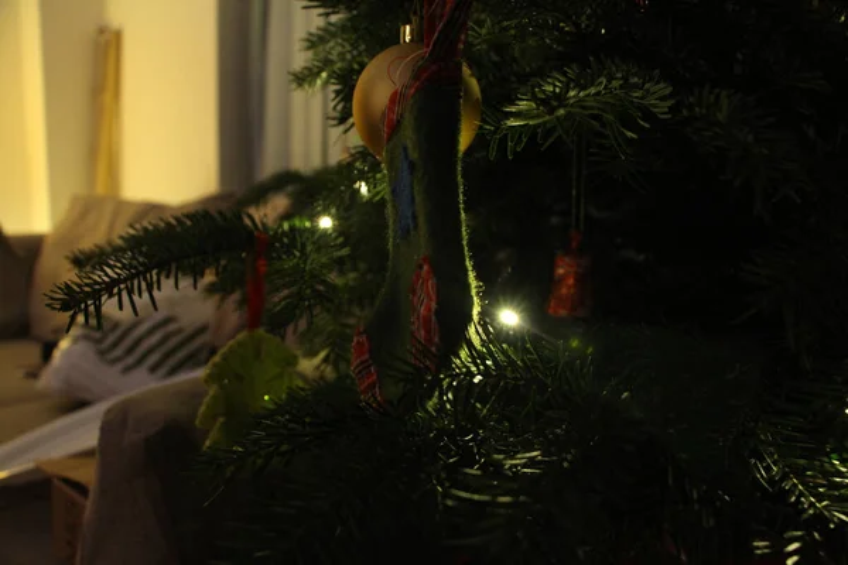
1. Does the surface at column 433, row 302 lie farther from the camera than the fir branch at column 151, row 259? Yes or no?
no
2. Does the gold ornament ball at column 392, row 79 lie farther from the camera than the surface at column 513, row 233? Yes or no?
no
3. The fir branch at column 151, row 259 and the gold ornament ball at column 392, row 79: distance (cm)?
16.7
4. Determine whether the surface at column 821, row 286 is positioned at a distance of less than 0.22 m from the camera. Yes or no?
no
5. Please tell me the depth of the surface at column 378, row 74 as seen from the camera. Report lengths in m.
0.510
